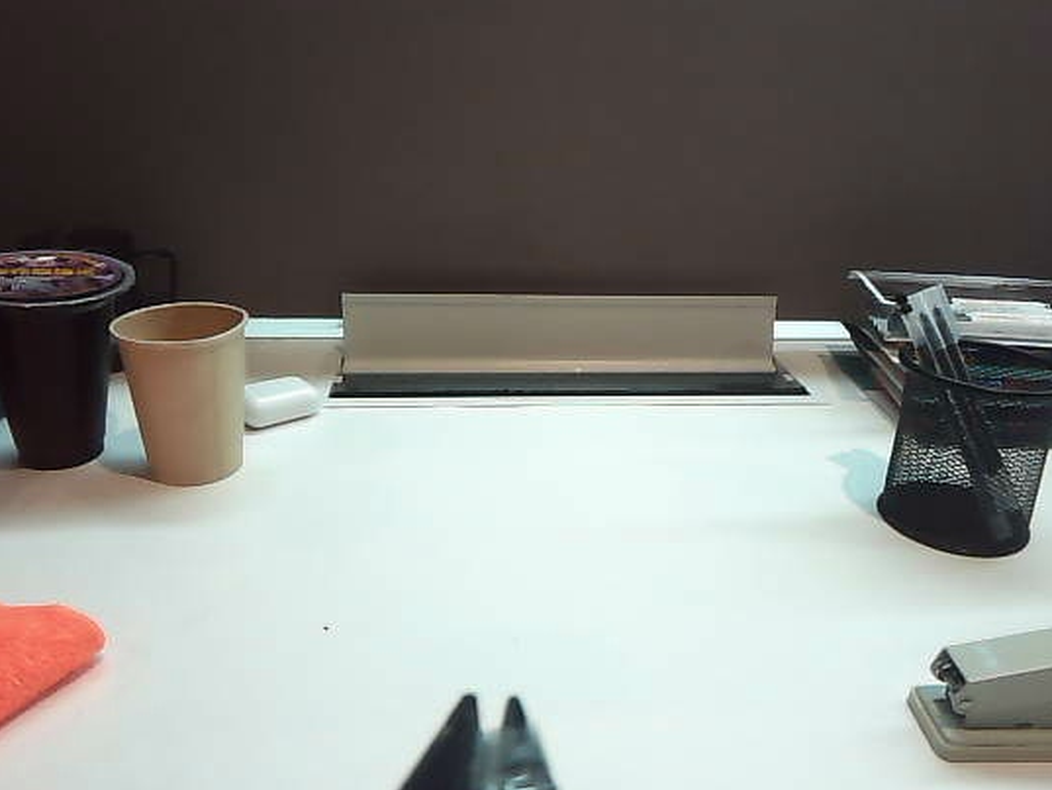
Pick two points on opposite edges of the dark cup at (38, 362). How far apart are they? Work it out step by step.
Physical size: about 13.2 cm
Edges: (38, 251), (38, 469)
Size in the image = 469 - 251 = 218 px
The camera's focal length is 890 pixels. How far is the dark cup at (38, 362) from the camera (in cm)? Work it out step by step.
Depth = focal length * physical size / size in the image = 890 * 13.2 / 218 = 53.9 cm
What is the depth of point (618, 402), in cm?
67.7
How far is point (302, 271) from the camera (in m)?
0.752
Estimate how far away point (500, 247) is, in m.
0.764
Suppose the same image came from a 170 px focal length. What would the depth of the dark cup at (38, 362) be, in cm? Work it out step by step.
Depth = focal length * physical size / size in the image = 170 * 13.2 / 218 = 10.3 cm
